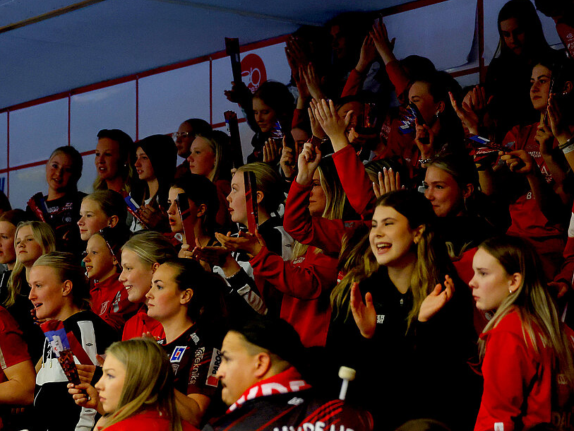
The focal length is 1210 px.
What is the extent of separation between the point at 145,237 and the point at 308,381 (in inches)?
85.9

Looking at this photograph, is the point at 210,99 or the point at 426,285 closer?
the point at 426,285

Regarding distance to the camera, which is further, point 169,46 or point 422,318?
point 169,46

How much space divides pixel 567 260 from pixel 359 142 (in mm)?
1965

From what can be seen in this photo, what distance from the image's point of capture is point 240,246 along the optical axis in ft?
19.1

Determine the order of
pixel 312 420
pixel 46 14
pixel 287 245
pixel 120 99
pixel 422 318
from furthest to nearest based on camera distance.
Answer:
pixel 120 99, pixel 46 14, pixel 287 245, pixel 422 318, pixel 312 420

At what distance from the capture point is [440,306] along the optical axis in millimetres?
4839

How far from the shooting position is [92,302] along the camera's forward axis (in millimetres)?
6743

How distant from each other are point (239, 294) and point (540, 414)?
1.95m

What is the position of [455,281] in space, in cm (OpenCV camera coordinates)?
(69, 27, 501)

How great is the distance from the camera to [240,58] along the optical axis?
29.8 ft

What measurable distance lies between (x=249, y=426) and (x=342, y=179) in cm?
269

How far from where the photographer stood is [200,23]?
8541 millimetres

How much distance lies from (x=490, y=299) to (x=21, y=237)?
3.19 meters

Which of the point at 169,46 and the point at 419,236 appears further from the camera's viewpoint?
the point at 169,46

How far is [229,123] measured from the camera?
8699 mm

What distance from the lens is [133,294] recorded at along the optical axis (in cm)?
570

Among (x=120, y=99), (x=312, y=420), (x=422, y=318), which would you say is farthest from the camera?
(x=120, y=99)

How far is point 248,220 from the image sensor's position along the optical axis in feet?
20.4

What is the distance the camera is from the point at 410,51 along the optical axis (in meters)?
8.01

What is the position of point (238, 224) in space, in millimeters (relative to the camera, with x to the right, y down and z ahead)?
(-266, 49, 6613)

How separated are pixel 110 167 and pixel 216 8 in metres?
1.41

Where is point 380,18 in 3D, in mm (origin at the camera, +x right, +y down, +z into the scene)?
(615, -1301, 8191)
